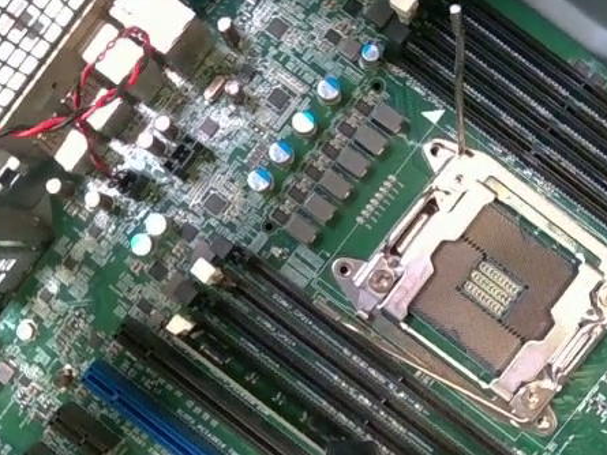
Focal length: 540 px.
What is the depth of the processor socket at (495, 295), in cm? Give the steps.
Real span ≈ 8.4 cm
Endpoints: (398, 223), (583, 360)
Span in pixels = √((583 - 398)² + (360 - 223)²) = 230 px
Depth = focal length × real span / span in pixels = 540 × 8.4 / 230 = 19.7 cm
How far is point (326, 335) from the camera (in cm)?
20.2
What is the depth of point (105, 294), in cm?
20.6
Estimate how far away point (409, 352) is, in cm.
20.1
